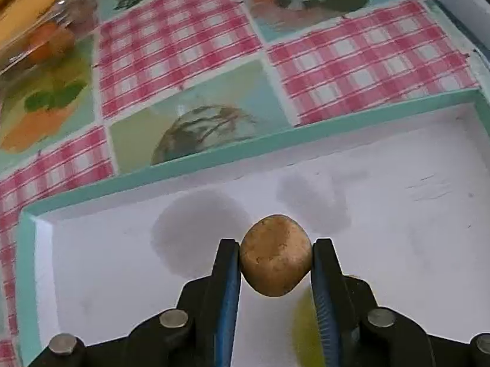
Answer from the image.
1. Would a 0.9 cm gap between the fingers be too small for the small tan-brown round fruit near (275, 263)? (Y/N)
Y
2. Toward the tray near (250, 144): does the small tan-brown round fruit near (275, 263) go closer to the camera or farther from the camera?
farther
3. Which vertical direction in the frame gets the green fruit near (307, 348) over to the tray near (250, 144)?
up
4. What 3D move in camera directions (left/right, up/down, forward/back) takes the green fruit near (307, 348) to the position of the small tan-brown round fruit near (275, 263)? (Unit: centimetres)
left by 1.5 cm, up by 5.5 cm and back by 4.2 cm
